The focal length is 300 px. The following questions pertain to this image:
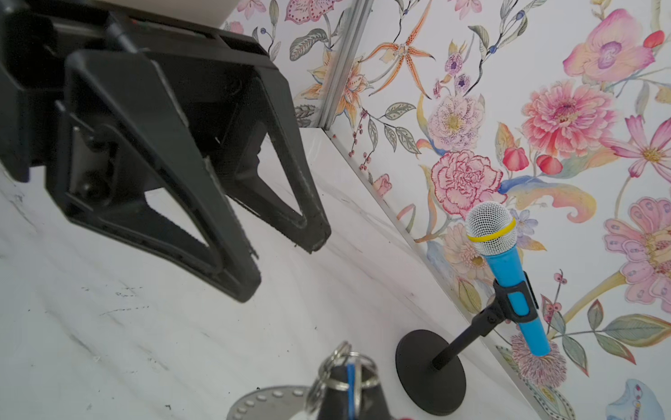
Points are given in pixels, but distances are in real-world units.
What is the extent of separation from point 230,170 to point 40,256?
1.308 ft

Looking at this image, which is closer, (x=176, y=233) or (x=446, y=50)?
(x=176, y=233)

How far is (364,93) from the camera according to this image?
30.85 inches

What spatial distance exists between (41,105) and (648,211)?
588 millimetres

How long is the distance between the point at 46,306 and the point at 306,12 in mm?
671

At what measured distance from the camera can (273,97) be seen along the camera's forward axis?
0.140 m

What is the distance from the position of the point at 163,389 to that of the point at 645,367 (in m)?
0.630

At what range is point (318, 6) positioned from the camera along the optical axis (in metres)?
0.694

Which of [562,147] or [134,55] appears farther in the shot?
[562,147]

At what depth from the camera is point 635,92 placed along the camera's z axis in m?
0.379

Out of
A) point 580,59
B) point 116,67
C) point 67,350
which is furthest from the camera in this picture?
point 580,59

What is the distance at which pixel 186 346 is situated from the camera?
0.381 meters

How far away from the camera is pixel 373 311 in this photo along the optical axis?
19.96 inches

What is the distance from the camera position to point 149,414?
0.328m

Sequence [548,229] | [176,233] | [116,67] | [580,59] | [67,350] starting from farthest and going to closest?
[548,229] > [580,59] > [67,350] > [176,233] > [116,67]

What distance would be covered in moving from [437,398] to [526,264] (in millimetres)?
265

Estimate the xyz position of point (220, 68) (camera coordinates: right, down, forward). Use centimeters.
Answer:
(-4.7, -5.4, 12.7)

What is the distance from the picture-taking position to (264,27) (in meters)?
0.672

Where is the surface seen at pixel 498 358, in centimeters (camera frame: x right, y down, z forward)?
(29.8, 25.3, 54.1)

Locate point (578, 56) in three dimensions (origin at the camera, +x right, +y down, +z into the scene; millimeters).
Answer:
(354, -208, 422)

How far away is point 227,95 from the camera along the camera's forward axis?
0.462 ft

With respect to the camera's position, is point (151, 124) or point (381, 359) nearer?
point (151, 124)

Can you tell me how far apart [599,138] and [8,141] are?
0.584 meters
